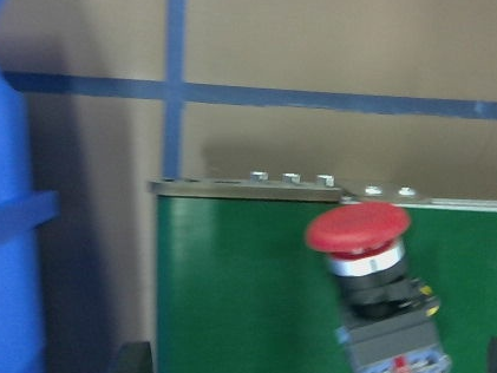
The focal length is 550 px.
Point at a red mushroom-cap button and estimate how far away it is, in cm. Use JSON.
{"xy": [365, 226], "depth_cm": 22.9}
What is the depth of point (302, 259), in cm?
25.2
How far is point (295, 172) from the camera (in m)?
0.314
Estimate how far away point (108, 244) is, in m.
0.313
